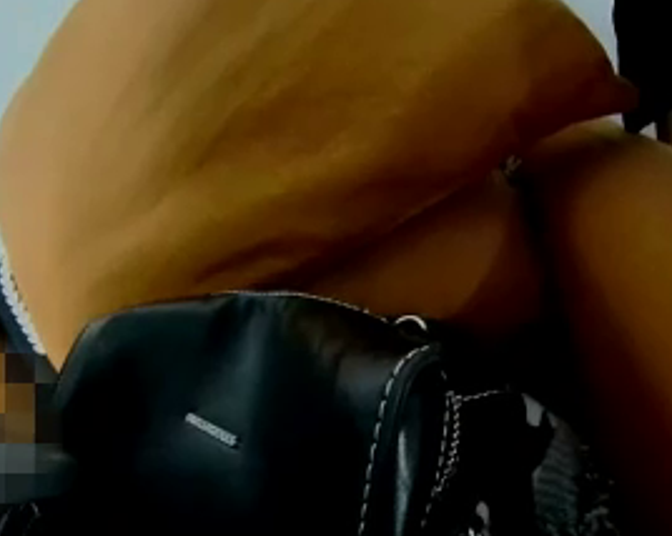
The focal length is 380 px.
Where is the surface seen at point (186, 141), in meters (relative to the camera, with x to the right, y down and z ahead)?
(-0.085, -0.077, 0.223)

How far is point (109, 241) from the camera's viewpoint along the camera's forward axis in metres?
0.249

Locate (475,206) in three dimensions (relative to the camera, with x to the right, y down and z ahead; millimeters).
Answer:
(82, -39, 227)

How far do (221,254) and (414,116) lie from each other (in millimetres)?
129

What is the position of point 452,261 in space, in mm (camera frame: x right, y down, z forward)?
(70, -6, 228)

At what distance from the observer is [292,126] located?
0.668 feet

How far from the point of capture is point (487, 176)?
225mm

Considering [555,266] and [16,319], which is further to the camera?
[16,319]

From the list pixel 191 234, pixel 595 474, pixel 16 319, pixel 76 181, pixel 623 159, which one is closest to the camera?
pixel 595 474

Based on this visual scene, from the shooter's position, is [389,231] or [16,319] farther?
[16,319]

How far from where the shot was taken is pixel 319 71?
196 millimetres

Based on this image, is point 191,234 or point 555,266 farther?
point 191,234

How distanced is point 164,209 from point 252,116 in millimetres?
77

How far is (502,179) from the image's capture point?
236 millimetres

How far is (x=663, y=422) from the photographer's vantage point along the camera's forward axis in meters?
0.090

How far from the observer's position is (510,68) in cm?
17.6

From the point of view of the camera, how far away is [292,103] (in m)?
0.202

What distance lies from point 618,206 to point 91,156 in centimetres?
31.6

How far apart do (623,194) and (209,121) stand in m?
0.214

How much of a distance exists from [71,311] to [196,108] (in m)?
0.184

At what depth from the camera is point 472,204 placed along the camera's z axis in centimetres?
22.8

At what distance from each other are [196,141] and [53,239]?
0.162 metres

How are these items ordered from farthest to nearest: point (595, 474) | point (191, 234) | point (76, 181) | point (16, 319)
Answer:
point (16, 319), point (76, 181), point (191, 234), point (595, 474)
